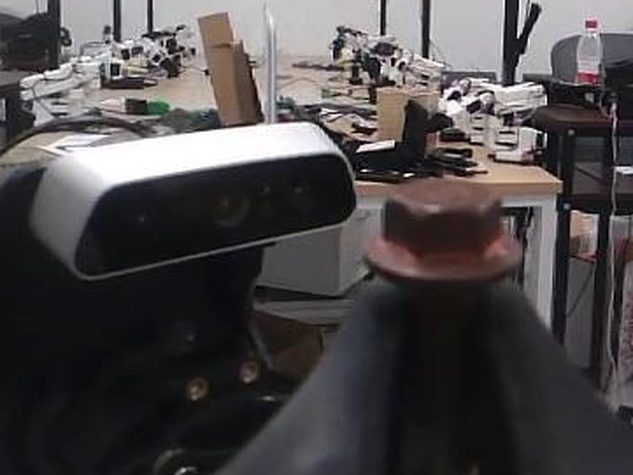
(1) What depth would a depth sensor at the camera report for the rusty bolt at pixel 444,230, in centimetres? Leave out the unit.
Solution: 10.6
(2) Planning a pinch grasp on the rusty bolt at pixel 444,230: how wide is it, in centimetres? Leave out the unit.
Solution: 1.5
